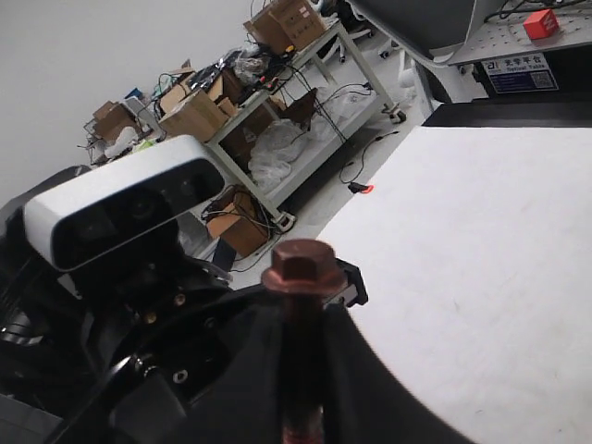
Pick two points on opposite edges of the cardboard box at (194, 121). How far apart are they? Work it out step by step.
True size ≈ 20.8 cm
Opposite edges: (177, 104), (210, 137)
Apparent size = √((210 - 177)² + (137 - 104)²) = 47 px
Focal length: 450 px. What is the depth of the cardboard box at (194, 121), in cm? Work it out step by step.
Distance = focal length × true size / apparent size = 450 × 20.8 / 47 = 199.1 cm
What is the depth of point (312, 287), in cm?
9.2
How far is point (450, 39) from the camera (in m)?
1.196
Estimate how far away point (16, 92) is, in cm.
271.1
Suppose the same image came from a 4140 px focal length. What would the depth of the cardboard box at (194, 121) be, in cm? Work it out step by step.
Distance = focal length × true size / apparent size = 4140 × 20.8 / 47 = 1832.2 cm
